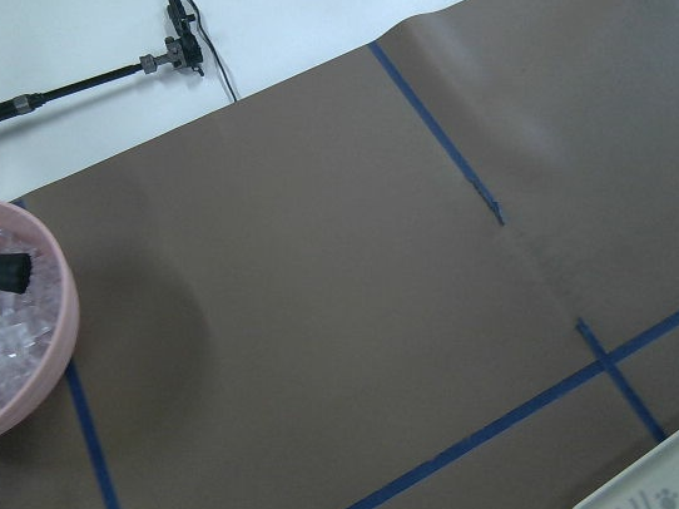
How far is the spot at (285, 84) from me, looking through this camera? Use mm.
619 millimeters
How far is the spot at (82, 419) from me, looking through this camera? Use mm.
479 millimeters
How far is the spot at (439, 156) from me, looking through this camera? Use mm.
579 millimeters
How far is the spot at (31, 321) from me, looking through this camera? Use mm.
473 millimeters
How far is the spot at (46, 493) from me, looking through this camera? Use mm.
455 millimeters
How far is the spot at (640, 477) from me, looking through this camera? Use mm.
454 millimeters
